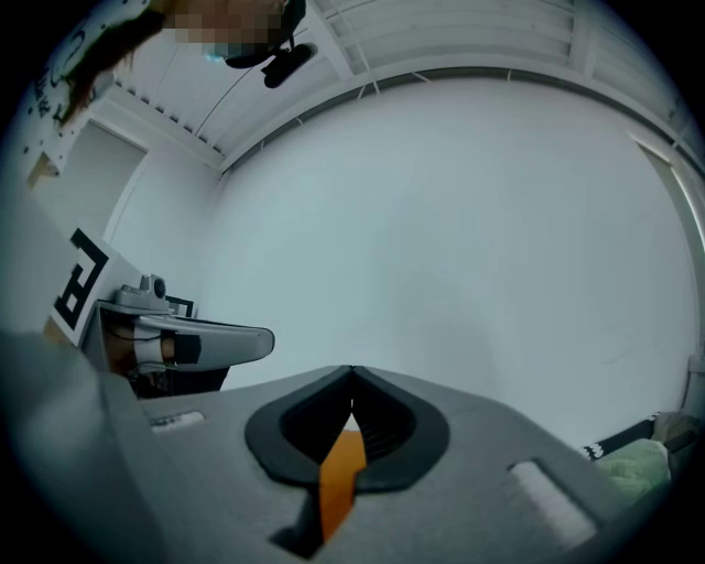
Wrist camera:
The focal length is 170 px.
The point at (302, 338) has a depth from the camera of 23 inches.
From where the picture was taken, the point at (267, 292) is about 29 inches away.
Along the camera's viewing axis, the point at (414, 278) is 19 inches out.
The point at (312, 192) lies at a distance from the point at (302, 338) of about 28 inches.
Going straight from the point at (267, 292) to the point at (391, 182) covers 29 inches.
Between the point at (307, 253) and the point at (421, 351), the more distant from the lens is the point at (307, 253).
